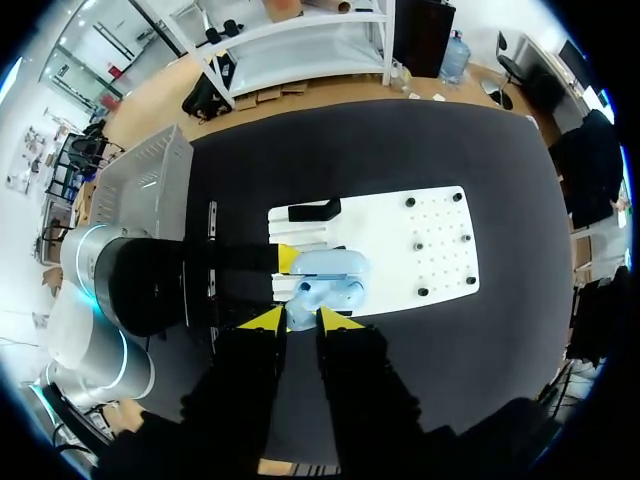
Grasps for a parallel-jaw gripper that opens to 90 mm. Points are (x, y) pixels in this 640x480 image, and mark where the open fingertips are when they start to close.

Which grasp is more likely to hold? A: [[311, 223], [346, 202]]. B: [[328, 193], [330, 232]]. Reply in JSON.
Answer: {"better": "B", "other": "finger_hits_object"}

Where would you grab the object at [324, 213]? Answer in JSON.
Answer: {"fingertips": [[314, 200], [317, 230]]}

